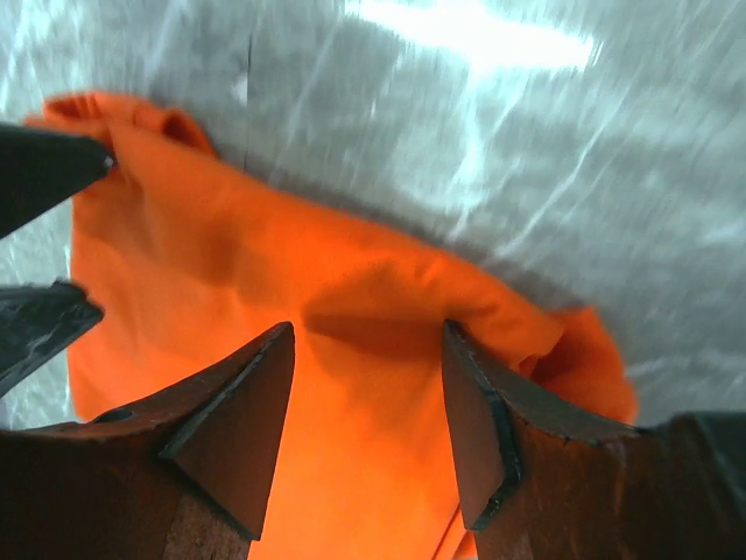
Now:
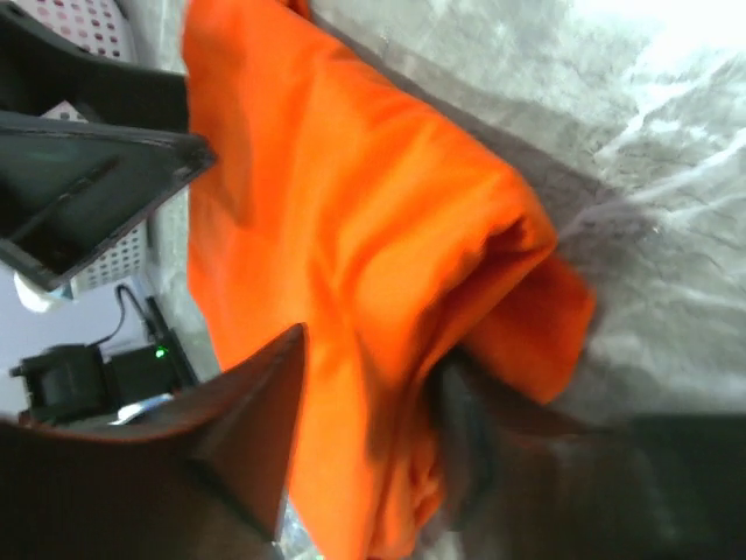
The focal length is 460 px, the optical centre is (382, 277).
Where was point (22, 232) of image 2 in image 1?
out of view
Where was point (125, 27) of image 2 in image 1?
out of view
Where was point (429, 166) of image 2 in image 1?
[322, 275]
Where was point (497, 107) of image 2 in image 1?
[358, 212]
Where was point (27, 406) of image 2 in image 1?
out of view
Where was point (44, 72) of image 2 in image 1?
out of view
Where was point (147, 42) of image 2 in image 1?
out of view
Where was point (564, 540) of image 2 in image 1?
on the gripper
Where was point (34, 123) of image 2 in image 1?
out of view
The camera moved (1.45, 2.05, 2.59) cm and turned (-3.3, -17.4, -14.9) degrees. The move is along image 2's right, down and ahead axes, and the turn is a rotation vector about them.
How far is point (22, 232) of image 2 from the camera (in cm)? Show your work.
Same point in image 1: out of view, so can't triangulate
Depth by eye ≈ 17.4 cm
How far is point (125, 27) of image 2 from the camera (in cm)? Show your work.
Same point in image 1: out of view, so can't triangulate
Depth by eye ≈ 41.0 cm
